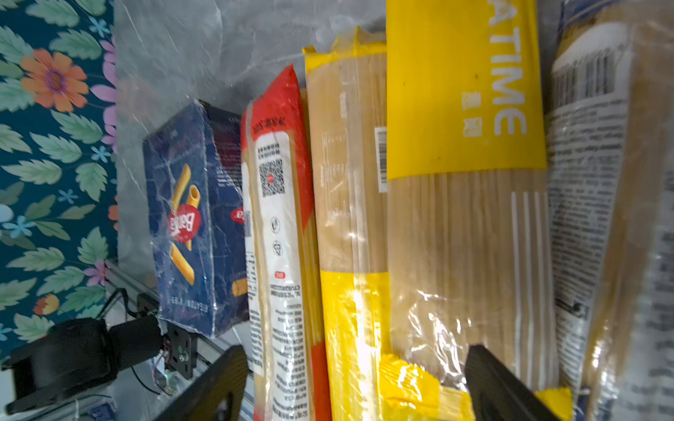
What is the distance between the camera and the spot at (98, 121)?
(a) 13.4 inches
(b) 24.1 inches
(b)
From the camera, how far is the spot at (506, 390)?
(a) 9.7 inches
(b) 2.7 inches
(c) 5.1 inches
(b)
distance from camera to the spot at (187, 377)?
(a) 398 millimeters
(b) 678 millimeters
(a)
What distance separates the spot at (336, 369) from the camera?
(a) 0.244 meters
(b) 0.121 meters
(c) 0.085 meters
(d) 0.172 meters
(d)
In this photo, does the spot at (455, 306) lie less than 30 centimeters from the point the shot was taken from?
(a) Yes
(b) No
(a)
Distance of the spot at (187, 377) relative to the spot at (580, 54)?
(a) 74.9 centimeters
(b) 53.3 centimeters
(b)
